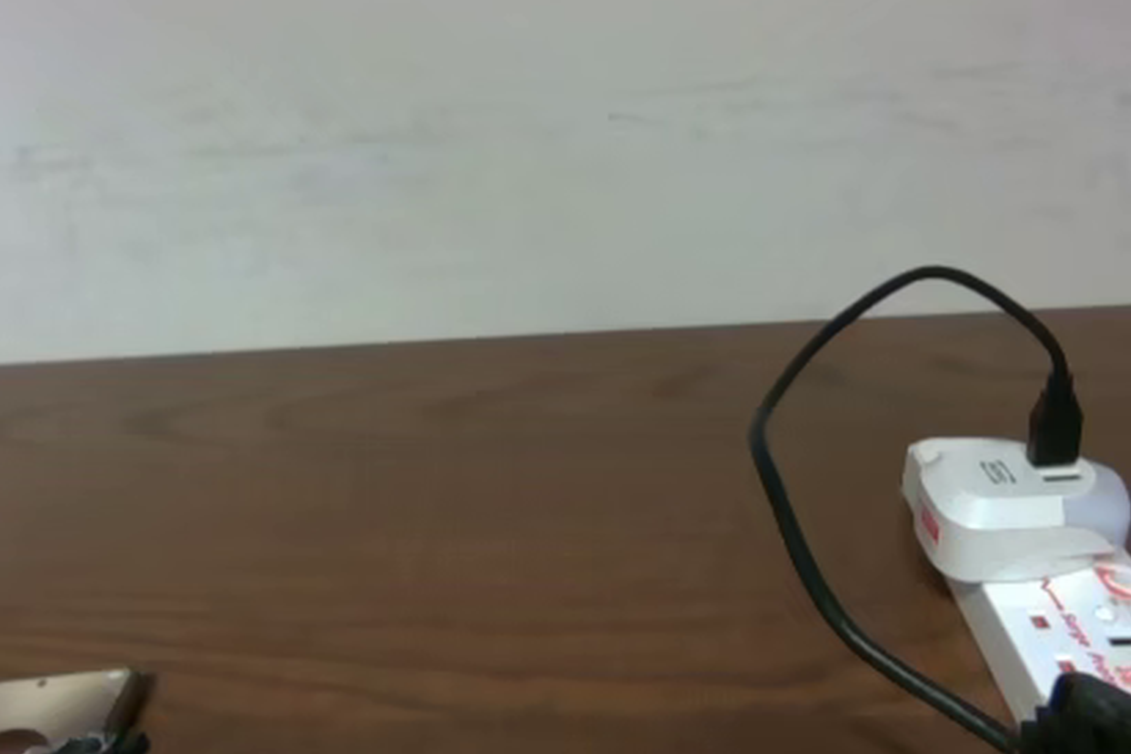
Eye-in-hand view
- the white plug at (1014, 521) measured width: 51 mm
